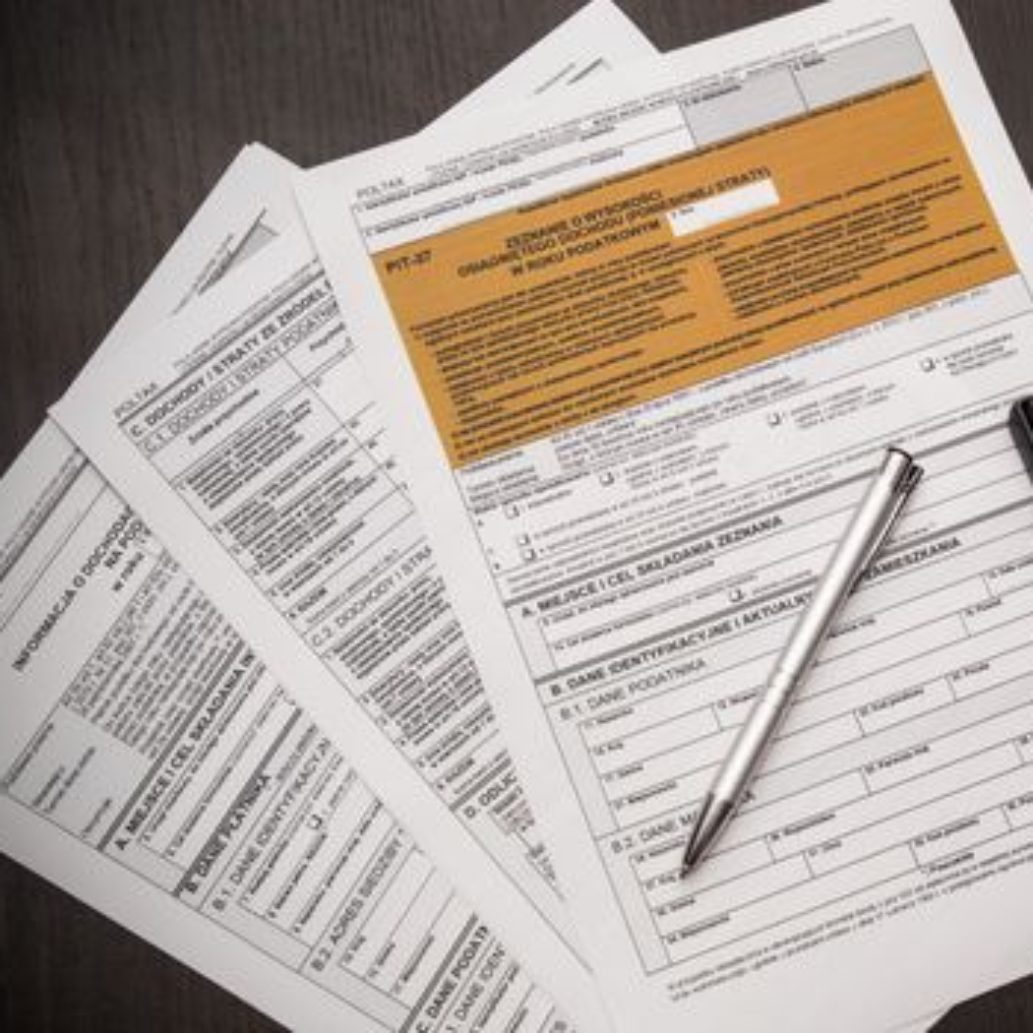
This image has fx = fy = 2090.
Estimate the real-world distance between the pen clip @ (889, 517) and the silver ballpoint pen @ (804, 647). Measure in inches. 1.9 in
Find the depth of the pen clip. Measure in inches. 24.8 in
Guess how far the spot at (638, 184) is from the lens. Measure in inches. 25.8 in
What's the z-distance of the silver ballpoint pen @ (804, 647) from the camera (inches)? 24.4 in
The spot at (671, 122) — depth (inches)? 25.9 in
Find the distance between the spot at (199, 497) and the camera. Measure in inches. 25.2 in
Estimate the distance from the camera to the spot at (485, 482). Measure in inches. 25.1 in
